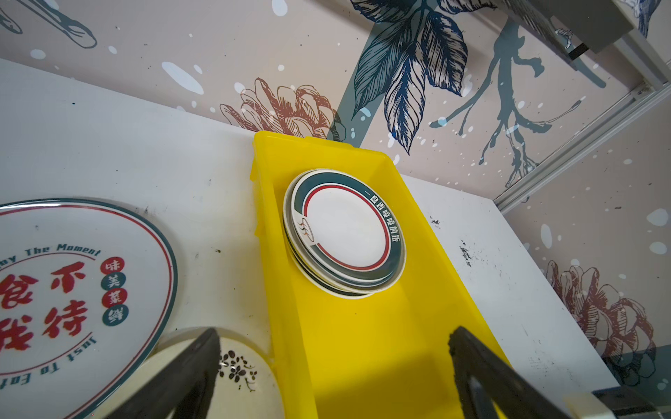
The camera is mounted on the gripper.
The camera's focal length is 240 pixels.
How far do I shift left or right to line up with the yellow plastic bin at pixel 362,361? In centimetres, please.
Close to 3.7 centimetres to the right.

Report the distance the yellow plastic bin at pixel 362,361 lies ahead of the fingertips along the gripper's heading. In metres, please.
It's 0.116 metres.

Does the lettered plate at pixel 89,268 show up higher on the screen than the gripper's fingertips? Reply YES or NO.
YES.

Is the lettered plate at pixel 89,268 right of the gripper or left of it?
My answer: left.

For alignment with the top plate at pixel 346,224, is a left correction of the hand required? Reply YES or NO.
NO

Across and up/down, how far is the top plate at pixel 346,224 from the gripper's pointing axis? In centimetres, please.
The in-plane displacement from the gripper axis to the top plate at pixel 346,224 amounts to 2.2 centimetres to the right and 9.5 centimetres down.

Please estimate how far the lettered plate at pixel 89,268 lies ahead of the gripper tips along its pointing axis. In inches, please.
5.0 inches forward.

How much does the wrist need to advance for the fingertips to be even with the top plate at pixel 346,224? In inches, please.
9.5 inches.

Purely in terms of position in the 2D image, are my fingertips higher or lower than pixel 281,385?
In the 2D image, the fingertips appear higher than pixel 281,385.

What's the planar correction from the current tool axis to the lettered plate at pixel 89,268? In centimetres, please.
It's 24.4 centimetres to the left and 7.2 centimetres down.

